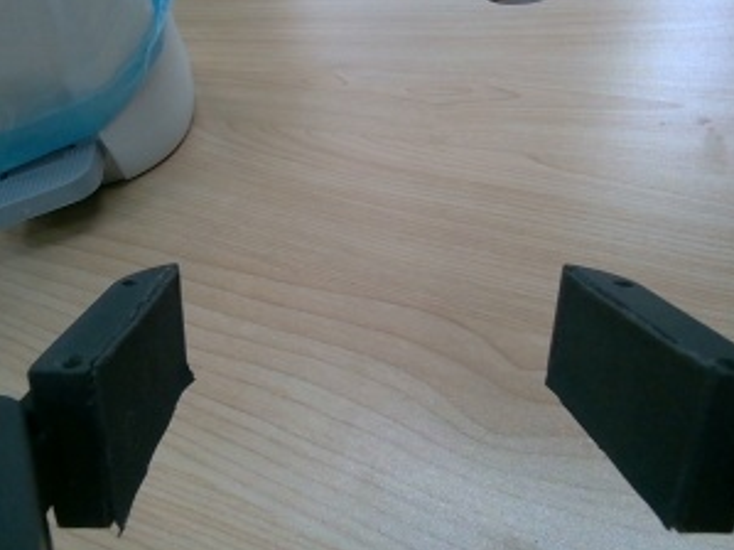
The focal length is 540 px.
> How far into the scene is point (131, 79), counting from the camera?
It's about 9.8 inches away.
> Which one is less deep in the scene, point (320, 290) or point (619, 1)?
Closer: point (320, 290)
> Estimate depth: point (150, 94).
Point (150, 94) sits about 10.5 inches away.
